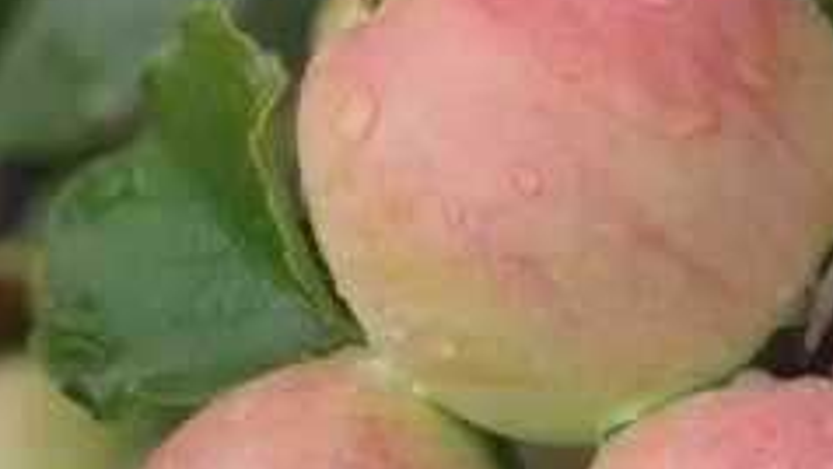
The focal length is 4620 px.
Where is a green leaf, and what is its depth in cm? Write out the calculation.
Position in the image: (183, 243)
Endpoints: (124, 407), (239, 36)
Apparent size = sqrt((239 - 124)**2 + (407 - 36)**2) = 388 px
Real size ~ 4.8 cm
Depth = focal length * real size / apparent size = 4620 * 4.8 / 388 = 57.2 cm
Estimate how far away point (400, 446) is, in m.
0.50
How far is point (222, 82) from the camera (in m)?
0.54
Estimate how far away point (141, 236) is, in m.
0.58
